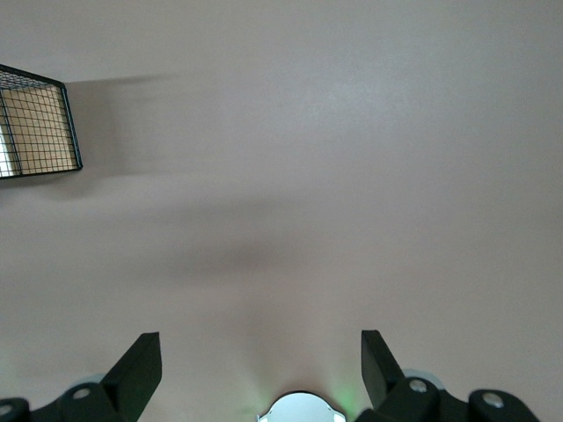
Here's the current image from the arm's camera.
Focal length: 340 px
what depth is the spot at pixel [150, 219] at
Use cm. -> 65.6
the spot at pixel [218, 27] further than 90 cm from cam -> No.
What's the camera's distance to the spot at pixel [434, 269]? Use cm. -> 65.6
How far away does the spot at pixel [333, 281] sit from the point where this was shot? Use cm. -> 66.9
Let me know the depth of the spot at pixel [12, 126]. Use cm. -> 59.7
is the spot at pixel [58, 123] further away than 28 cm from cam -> Yes.
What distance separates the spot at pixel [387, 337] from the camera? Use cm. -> 68.9
